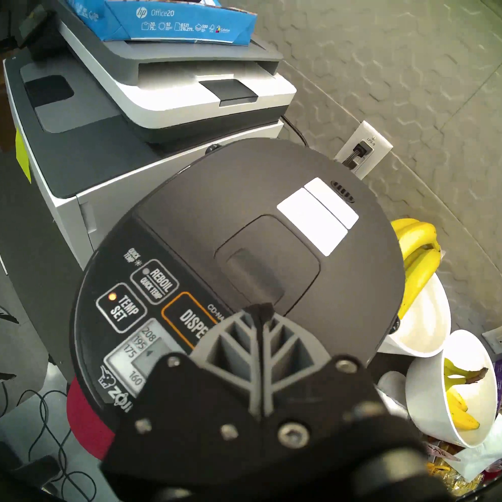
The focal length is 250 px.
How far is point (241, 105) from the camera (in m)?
0.32
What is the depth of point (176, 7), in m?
0.23
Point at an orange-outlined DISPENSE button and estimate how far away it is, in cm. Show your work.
Position in the image: (184, 312)
Endpoints: (175, 331), (201, 305)
Span in pixels = sqrt((201 - 175)^2 + (331 - 305)^2) = 37 px
True span: about 1.8 cm
Depth = focal length * true span / span in pixels = 250 * 1.8 / 37 = 12.2 cm
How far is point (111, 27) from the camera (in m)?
0.21
